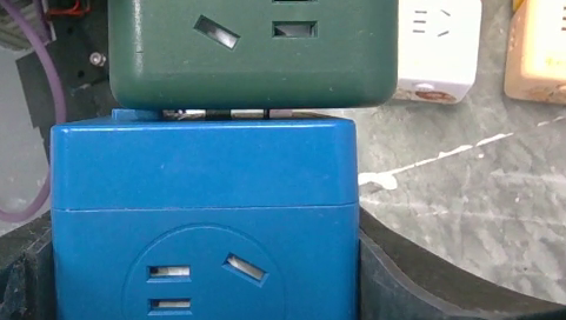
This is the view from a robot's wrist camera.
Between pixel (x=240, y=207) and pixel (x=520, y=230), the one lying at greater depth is pixel (x=520, y=230).
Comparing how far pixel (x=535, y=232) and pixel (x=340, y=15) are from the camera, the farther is pixel (x=535, y=232).
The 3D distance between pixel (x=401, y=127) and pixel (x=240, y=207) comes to 0.297m.
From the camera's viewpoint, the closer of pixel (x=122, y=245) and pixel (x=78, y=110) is pixel (x=122, y=245).
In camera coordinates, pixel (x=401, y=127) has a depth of 0.374m.
